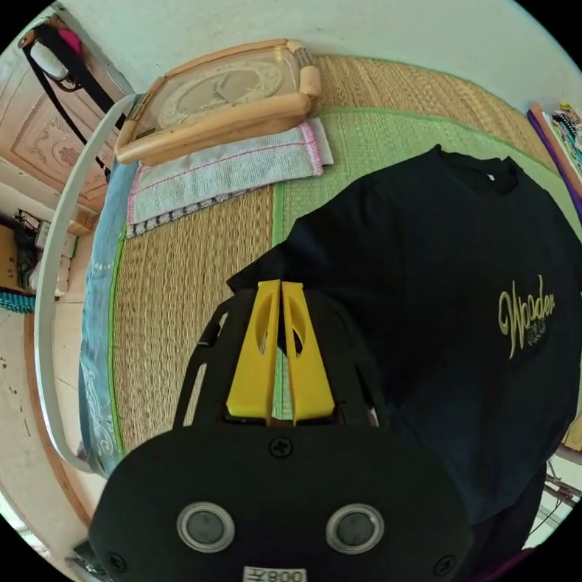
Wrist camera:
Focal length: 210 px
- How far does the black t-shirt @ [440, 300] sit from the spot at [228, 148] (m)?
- 0.490 m
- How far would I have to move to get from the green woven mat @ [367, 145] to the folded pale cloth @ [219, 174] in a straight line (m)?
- 0.305 m
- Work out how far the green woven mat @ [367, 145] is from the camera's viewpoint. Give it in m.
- 0.354 m
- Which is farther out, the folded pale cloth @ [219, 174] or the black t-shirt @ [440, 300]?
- The folded pale cloth
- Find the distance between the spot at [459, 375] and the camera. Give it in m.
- 0.267 m
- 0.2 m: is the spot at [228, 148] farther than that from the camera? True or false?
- True
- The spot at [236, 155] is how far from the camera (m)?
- 0.345 m
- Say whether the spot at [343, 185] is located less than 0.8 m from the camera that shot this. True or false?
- True
